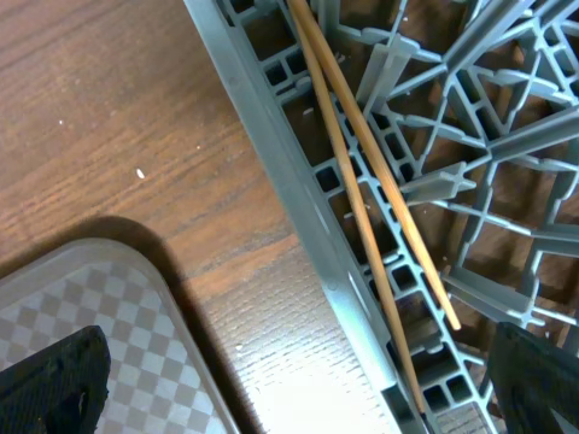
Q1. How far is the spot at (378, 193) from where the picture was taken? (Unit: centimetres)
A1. 21.4 centimetres

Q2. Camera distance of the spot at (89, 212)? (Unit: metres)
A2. 0.250 metres

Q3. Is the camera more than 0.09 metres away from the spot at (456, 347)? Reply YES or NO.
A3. YES

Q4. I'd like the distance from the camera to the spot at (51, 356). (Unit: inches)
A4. 3.0 inches

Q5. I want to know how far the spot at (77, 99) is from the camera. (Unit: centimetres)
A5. 25.0 centimetres

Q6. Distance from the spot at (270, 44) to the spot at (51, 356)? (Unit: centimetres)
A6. 21.3 centimetres

